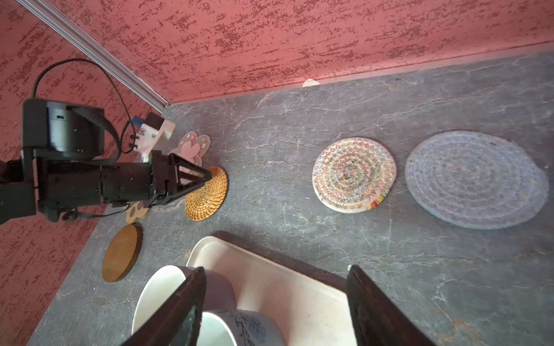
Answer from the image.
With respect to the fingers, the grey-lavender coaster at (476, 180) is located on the right.
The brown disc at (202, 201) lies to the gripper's left.
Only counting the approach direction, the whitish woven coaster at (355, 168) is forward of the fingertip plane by 0.173 metres.
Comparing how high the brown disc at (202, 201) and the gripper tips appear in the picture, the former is higher.
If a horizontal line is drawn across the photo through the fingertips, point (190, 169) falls above it.
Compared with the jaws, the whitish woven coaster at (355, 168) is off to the right.
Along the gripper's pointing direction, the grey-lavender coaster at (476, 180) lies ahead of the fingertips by 0.110 metres.
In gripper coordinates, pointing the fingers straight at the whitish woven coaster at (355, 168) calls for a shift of 0.114 metres right and 0.033 metres down.
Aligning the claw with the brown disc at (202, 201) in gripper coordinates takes 0.132 metres left and 0.136 metres down.
